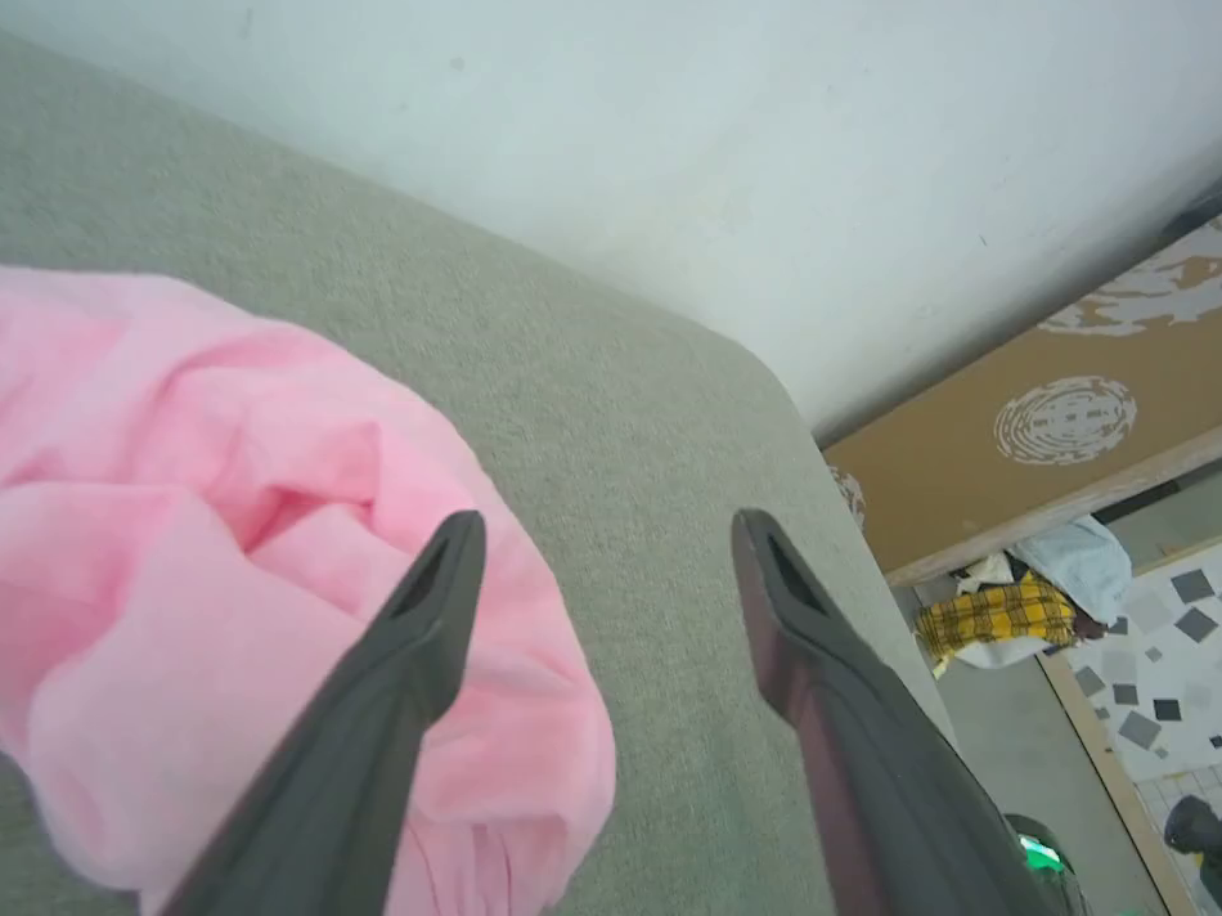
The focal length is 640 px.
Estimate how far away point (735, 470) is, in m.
0.470
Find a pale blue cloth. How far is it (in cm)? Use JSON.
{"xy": [1079, 562], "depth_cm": 121.8}
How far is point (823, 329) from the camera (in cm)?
89.5
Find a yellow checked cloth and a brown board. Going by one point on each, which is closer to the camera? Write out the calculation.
Yellow checked cloth: pixel (996, 613), depth ≈ 124.1 cm
Brown board: pixel (1163, 377), depth ≈ 81.4 cm
Compare the depths: 81.4 < 124.1
Closer to the camera: brown board
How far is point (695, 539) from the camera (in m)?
0.379
